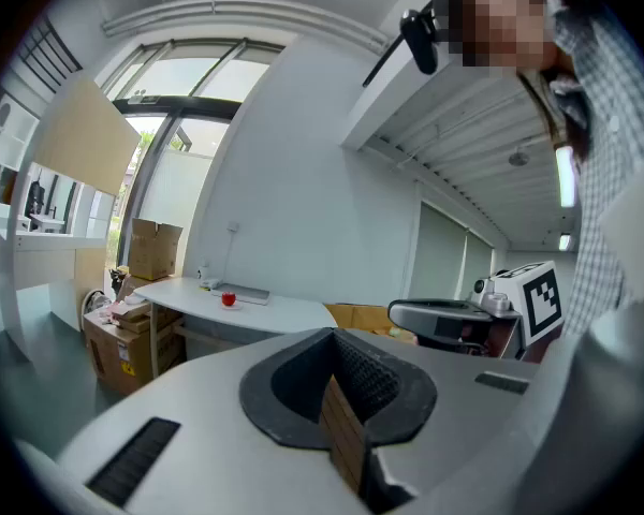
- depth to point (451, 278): 254.2 cm.
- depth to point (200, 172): 142.6 cm.
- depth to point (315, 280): 154.4 cm.
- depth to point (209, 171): 118.6 cm.
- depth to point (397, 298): 187.4 cm.
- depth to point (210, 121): 141.3 cm.
